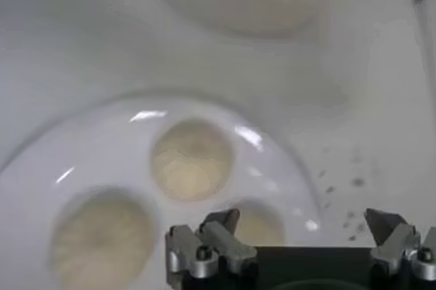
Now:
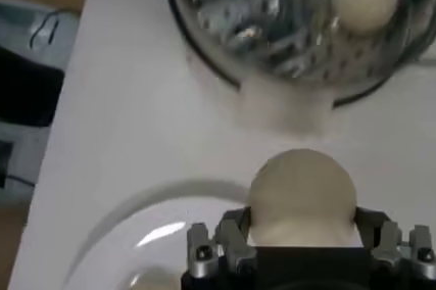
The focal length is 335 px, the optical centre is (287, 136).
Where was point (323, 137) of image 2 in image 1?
[348, 1]
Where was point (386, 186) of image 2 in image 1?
[426, 57]
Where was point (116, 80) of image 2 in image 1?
out of view
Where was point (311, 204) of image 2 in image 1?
out of view
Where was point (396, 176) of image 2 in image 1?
out of view
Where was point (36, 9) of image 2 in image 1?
out of view
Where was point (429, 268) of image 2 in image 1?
on the gripper
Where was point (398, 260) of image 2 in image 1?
on the gripper
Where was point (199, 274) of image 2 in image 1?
on the gripper
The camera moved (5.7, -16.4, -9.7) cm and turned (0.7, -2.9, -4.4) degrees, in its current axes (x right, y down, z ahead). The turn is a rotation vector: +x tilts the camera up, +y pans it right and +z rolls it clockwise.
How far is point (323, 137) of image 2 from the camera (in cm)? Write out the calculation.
Match in image 1: (348, 1)
Lens distortion: small
Without the rotation = (348, 1) rotated by (-0.7, 2.9, 4.4) degrees = (375, 10)
Disparity in y = 10 − 137 = -127 px
Pixels from centre = 10 − 136 = -126 px
Depth = (focal length × move down − pixels from centre × move ahead) / disparity = (335 × (-16.4) − (-126) × (-9.7)) / (-127) = (-5494 − 1222.2) / (-127) = -6716.2 / (-127) = 52.9 cm
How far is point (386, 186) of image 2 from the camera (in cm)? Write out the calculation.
Match in image 1: (426, 57)
Lens distortion: small
Without the rotation = (426, 57) rotated by (-0.7, 2.9, 4.4) degrees = (452, 71)
Disparity in y = 71 − 186 = -115 px
Pixels from centre = 71 − 136 = -65 px
Depth = (focal length × move down − pixels from centre × move ahead) / disparity = (335 × (-16.4) − (-65) × (-9.7)) / (-115) = (-5494 − 630.5) / (-115) = -6124.5 / (-115) = 53.3 cm
